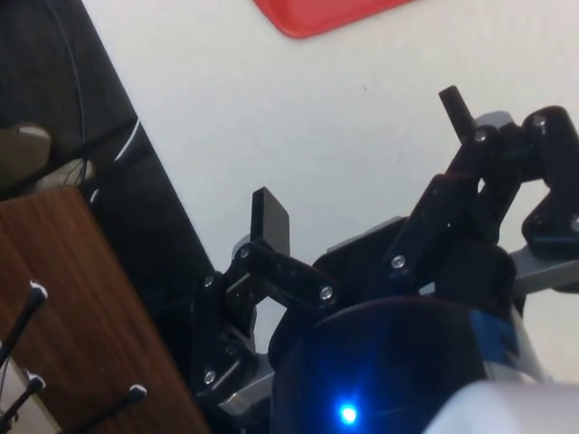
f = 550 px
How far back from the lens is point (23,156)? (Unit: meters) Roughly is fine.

1.72

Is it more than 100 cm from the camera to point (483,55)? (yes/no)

No

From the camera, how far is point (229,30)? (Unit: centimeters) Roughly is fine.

60

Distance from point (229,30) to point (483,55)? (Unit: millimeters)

266

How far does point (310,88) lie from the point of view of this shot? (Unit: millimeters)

604

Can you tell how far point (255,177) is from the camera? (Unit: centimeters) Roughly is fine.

68

